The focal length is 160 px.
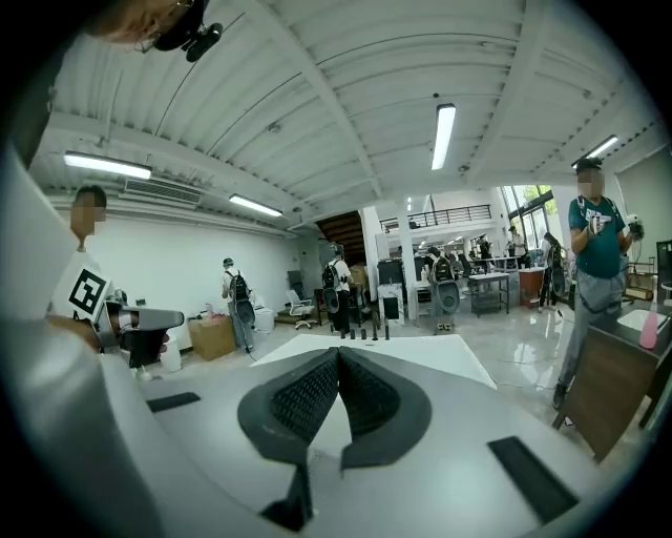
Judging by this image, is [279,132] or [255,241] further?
[255,241]

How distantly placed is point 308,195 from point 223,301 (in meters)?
3.049

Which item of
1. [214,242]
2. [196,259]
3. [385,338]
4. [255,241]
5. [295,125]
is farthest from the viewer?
[255,241]

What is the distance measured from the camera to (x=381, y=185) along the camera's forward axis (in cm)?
319.9

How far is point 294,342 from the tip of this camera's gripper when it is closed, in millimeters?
1475

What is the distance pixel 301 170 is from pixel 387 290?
267.1cm

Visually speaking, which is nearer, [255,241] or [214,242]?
[214,242]

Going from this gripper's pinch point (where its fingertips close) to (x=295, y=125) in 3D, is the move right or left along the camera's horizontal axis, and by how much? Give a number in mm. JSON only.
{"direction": "left", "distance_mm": 505}

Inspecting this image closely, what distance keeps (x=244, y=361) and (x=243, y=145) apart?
10.160 feet

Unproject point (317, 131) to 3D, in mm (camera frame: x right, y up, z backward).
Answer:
(-261, 1736, -1666)

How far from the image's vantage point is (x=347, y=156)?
2201 millimetres

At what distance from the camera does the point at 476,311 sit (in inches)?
101.68

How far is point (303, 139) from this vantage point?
5.755 feet

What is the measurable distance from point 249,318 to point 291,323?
144.8 centimetres

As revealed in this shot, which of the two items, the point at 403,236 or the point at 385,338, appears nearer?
the point at 385,338

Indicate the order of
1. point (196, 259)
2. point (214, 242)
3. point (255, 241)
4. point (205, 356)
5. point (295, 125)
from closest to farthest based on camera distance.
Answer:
point (295, 125)
point (205, 356)
point (196, 259)
point (214, 242)
point (255, 241)

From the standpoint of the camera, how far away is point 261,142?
65.06 inches

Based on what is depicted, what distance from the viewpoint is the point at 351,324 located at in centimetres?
342.3

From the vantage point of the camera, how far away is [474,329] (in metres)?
2.035

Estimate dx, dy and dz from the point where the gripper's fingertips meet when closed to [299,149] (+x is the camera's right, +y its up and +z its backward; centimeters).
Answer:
(-54.1, 174.1, -183.8)

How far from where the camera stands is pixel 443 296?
2170 mm

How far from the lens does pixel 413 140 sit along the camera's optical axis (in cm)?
185.4

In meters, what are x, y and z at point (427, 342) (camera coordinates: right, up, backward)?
(0.684, -0.569, -1.051)

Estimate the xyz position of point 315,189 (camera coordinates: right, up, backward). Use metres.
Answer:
(-0.470, 1.628, -3.119)

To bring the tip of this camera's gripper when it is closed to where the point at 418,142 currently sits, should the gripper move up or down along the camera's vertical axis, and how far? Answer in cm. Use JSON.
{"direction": "up", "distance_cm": 194.5}

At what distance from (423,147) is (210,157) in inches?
124.59

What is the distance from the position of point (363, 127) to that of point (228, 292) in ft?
11.199
